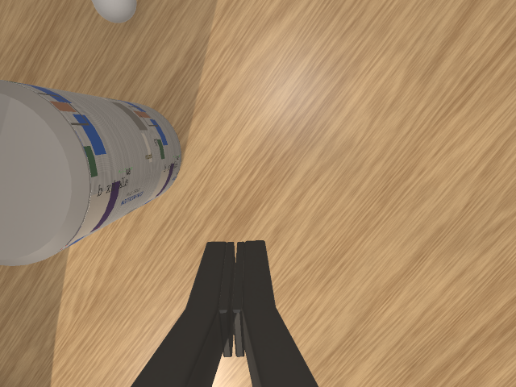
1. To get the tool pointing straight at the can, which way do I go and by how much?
Lining the jaws up with the can requires a translation of 5.4 cm left and 2.7 cm up.
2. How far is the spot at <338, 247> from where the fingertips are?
Distance from the fingertips to the spot at <338, 247>: 14.2 cm.
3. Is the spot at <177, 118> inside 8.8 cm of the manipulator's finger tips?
No.
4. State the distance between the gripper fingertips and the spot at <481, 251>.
The straight-line distance between the gripper tips and the spot at <481, 251> is 19.8 cm.
